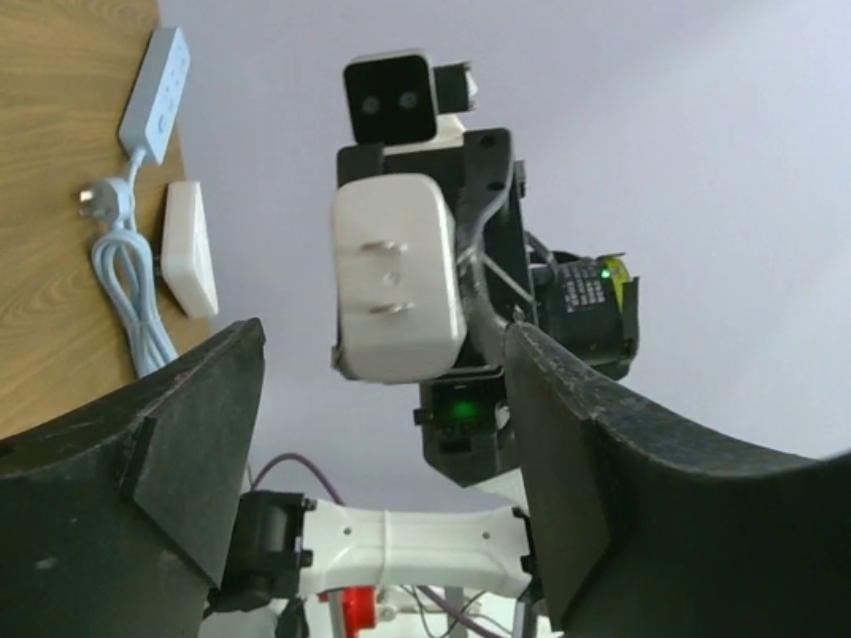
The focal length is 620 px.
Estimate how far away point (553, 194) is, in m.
0.757
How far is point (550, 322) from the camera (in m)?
0.305
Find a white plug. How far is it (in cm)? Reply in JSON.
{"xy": [186, 261], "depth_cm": 61.6}
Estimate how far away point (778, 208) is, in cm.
75.1
